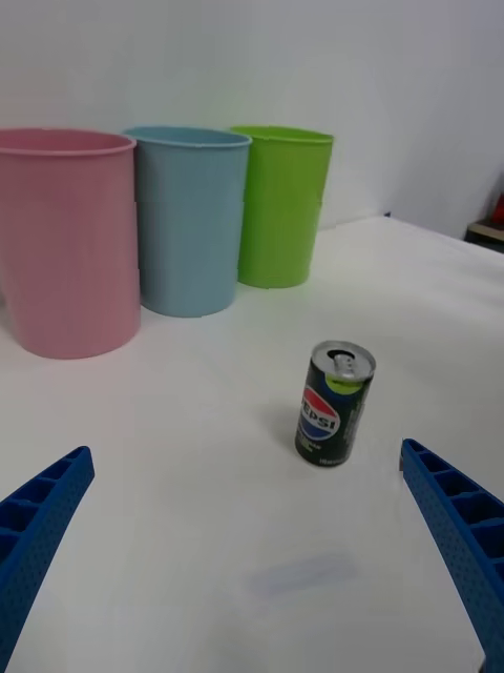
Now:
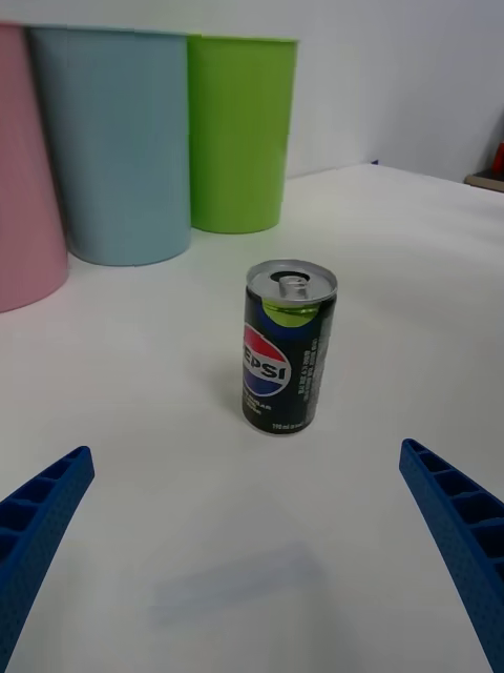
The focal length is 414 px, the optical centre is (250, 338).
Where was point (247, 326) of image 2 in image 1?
[308, 388]
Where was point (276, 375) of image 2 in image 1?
[328, 426]
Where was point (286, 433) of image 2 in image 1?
[329, 466]
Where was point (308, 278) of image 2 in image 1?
[353, 356]
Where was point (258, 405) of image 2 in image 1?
[311, 445]
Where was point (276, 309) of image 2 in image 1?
[333, 381]
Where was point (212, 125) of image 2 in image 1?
[261, 203]
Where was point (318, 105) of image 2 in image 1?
[341, 171]
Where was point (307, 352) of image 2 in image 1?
[352, 411]
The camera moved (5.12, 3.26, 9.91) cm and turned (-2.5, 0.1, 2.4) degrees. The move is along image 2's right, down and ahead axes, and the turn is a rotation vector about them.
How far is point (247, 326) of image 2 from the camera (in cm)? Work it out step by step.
In image 1: (308, 388)
Lens distortion: small
Corrected for the turn = (308, 388) rotated by (2.5, -0.1, -2.4) degrees = (309, 367)
Disparity in x = 309 − 247 = 62 px
Pixels from centre = 309 − 250 = 59 px
Depth = (focal length × move right − pixels from centre × move ahead) ÷ disparity = (414 × 5.12 − 59 × 9.91) ÷ 62 = (2119.68 − 584.69) ÷ 62 = 1534.99 ÷ 62 = 24.8 cm
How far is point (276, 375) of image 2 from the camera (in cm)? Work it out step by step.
In image 1: (328, 426)
Lens distortion: small
Corrected for the turn = (328, 426) rotated by (2.5, -0.1, -2.4) degrees = (330, 404)
Disparity in x = 330 − 276 = 54 px
Pixels from centre = 330 − 250 = 80 px
Depth = (focal length × move right − pixels from centre × move ahead) ÷ disparity = (414 × 5.12 − 80 × 9.91) ÷ 54 = (2119.68 − 792.8) ÷ 54 = 1326.88 ÷ 54 = 24.6 cm
